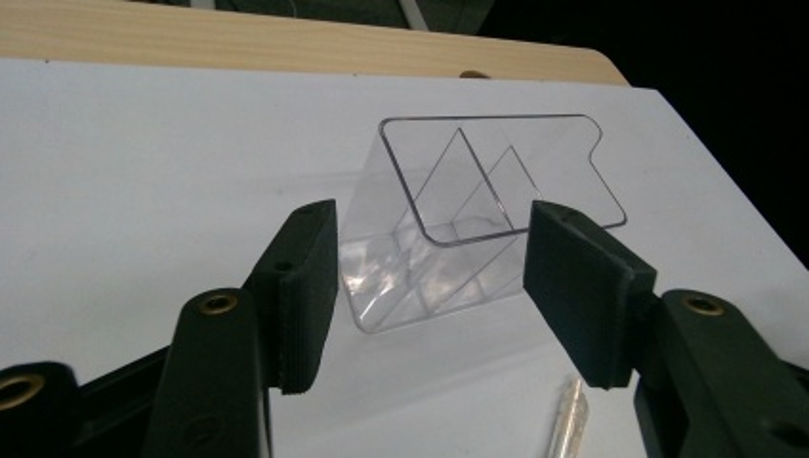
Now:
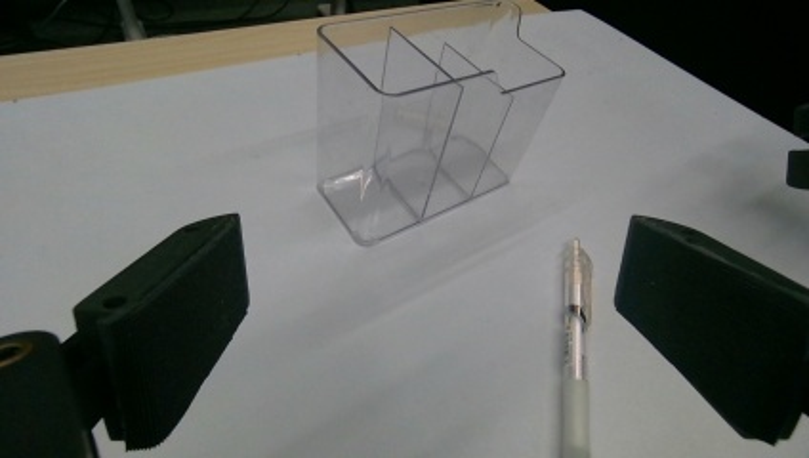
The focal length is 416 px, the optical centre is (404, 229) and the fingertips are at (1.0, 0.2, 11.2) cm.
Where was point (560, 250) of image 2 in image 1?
[559, 384]
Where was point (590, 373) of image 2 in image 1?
out of view
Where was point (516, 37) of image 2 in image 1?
[587, 158]
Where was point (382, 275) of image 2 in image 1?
[374, 369]
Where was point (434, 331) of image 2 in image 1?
[409, 449]
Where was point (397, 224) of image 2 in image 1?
[405, 313]
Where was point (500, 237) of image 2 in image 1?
[504, 353]
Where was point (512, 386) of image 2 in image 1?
out of view
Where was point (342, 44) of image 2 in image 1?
[399, 147]
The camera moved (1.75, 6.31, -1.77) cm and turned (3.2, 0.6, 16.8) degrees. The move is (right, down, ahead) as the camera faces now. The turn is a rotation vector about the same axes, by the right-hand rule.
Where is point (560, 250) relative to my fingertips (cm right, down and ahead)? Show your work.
Same point in image 1: (559, 384)
Lens distortion: small
Without the rotation = (559, 384) rotated by (-3.2, -0.6, -16.8) degrees = (599, 358)
Parallax in y = 358 − 250 = 108 px
Pixels from centre = 358 − 229 = 129 px
Depth = (focal length × move down − pixels from centre × move ahead) / parallax = (416 × 6.31 − 129 × (-1.77)) / 108 = (2624.96 − (-228.33)) / 108 = 2853.29 / 108 = 26.4 cm
Right of the camera = (x − centre x) × depth / focal length = (560 − 404) × 26.4 / 416 = 9.9 cm
Down from the camera = (y − centre y) × depth / focal length = (250 − 229) × 26.4 / 416 = 1.3 cm
From the fingertips = (right, down, depth) − fingertips = (9.9, 1.3, 26.4) − (1.0, 0.2, 11.2) = (8.9, 1.1, 15.2) cm
Is that point where the fingertips would close? no
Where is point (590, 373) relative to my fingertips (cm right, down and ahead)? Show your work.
Same point in image 1: out of view, so can't triangulate
Estimated depth ≈ 21.3 cm
Right of the camera = (x − centre x) × depth / focal length = (590 − 404) × 21.3 / 416 = 9.5 cm
Down from the camera = (y − centre y) × depth / focal length = (373 − 229) × 21.3 / 416 = 7.4 cm
From the fingertips = (right, down, depth) − fingertips = (9.5, 7.4, 21.3) − (1.0, 0.2, 11.2) = (8.5, 7.2, 10.1) cm
Is that point where the fingertips would close? no
